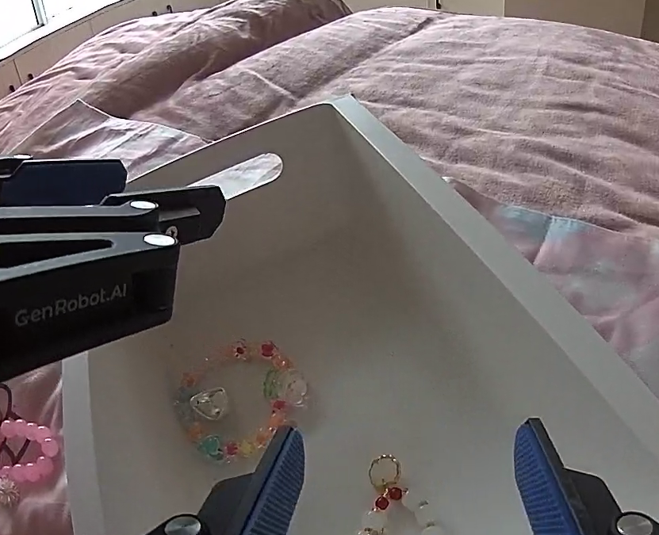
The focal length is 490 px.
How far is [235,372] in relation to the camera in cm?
27.7

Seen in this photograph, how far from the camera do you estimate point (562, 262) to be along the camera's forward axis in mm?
282

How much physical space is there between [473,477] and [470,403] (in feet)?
0.13

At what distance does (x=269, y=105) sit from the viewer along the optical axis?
0.54 m

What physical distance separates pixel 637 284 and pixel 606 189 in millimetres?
111

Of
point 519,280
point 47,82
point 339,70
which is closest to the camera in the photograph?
point 519,280

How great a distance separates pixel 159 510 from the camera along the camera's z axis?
0.573 ft

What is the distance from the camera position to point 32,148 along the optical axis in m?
0.51

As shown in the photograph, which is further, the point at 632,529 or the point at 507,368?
the point at 507,368

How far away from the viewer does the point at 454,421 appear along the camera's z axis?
0.23m

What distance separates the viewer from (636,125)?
1.320ft

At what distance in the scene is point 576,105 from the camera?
0.45 m

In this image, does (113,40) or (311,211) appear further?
(113,40)

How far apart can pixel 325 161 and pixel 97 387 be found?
196mm

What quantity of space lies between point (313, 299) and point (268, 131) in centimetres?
10.9

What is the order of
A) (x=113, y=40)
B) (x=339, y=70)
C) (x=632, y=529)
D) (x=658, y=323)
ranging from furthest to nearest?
(x=113, y=40) > (x=339, y=70) > (x=658, y=323) > (x=632, y=529)

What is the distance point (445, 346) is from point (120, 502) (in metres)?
0.18

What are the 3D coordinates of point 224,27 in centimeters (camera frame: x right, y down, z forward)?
(-18.8, -39.9, 73.2)

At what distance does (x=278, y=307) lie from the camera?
31.1 centimetres

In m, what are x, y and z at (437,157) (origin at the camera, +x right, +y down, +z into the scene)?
(0.092, -0.097, 0.411)

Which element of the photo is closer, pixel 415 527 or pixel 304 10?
pixel 415 527

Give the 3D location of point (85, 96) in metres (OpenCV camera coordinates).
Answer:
(-0.342, -0.236, 0.581)

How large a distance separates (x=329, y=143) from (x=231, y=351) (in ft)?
0.46
